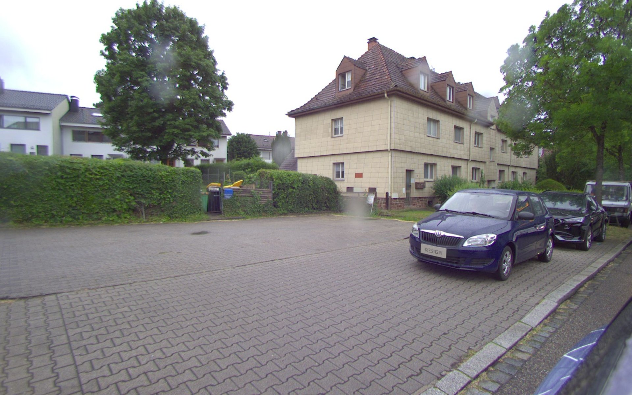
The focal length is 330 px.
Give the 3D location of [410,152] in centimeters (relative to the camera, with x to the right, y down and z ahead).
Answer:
(560, -226, 1852)

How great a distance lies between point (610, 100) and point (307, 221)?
11321 millimetres

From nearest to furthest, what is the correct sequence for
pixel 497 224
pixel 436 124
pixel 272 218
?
pixel 497 224 < pixel 272 218 < pixel 436 124

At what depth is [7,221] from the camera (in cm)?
926

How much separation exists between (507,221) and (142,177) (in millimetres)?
11241

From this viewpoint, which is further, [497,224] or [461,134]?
[461,134]

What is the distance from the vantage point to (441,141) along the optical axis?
20725 millimetres

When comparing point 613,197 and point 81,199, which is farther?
point 613,197

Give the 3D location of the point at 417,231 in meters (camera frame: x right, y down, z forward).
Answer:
(1.96, 0.67, 6.06)

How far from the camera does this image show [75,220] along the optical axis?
10.3 metres

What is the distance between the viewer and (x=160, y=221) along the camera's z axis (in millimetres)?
11657

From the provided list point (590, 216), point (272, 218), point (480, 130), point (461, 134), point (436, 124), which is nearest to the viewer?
point (590, 216)

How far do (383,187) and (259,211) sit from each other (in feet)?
23.4

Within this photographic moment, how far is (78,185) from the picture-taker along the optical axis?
408 inches

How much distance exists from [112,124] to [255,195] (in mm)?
20230

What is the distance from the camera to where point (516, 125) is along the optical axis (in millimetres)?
15094

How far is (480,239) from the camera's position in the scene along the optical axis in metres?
5.20

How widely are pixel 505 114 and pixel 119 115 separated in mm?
27175

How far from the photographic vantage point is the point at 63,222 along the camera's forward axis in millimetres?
9998

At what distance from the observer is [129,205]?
11.3 m

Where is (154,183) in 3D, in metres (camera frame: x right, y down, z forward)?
(-5.70, -0.35, 11.87)

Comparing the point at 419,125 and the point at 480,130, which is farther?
the point at 480,130

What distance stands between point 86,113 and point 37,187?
121 feet
